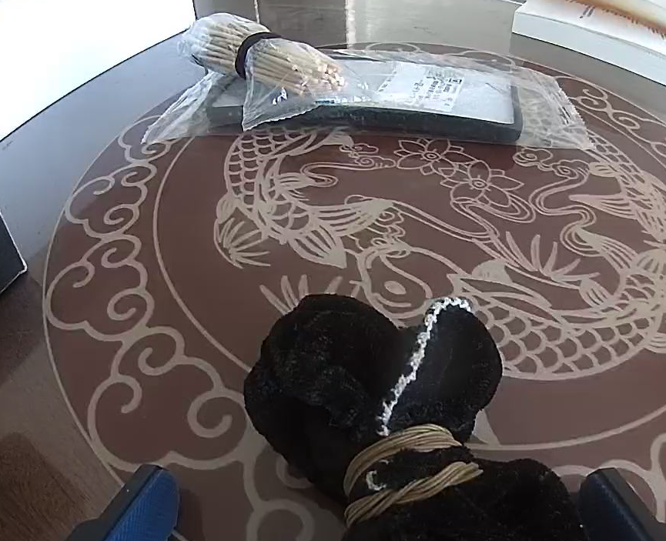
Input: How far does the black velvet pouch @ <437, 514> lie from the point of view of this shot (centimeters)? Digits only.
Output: 7.8
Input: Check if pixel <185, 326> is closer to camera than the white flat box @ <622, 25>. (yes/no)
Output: Yes
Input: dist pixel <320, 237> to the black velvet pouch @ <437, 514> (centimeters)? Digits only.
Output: 11.6
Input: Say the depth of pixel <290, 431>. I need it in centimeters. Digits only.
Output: 10.1
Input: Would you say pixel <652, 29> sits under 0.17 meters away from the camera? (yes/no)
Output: No
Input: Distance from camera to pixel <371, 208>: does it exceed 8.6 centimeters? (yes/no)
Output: Yes
